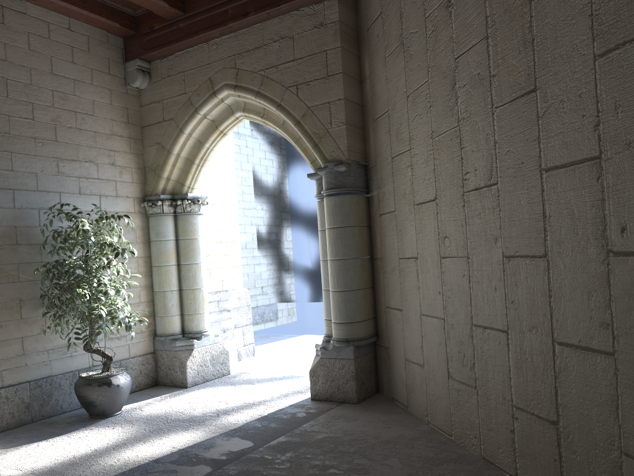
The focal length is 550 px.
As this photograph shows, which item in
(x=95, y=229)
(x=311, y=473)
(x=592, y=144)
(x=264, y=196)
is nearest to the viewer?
(x=592, y=144)

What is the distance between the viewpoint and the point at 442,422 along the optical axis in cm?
321

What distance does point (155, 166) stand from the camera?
4.99 meters

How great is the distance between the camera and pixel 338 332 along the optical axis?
4016 mm

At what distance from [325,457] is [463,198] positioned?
1.55m

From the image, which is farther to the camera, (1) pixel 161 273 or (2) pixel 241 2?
(1) pixel 161 273

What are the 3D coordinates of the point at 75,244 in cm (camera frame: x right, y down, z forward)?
(-170, -13, 388)

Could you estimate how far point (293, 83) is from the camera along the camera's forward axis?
4166mm

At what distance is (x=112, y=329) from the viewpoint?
4.32m

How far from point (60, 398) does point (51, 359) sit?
1.02 ft

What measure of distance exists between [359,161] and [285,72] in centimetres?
90

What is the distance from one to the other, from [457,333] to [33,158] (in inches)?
132

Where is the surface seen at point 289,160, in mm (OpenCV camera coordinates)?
(-325, -1216, 6460)

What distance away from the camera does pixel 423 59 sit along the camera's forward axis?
314 cm

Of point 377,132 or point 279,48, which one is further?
point 279,48

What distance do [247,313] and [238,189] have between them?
357 cm

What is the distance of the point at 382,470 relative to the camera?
273 centimetres

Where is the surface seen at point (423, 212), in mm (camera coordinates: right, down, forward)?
(637, -306, 3271)

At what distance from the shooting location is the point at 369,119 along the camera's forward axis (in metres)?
4.06

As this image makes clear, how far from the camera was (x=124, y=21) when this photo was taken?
15.5 feet

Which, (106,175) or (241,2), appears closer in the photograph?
(241,2)

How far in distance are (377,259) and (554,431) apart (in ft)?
6.79

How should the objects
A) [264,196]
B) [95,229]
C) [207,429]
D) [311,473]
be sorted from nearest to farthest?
[311,473] < [207,429] < [95,229] < [264,196]
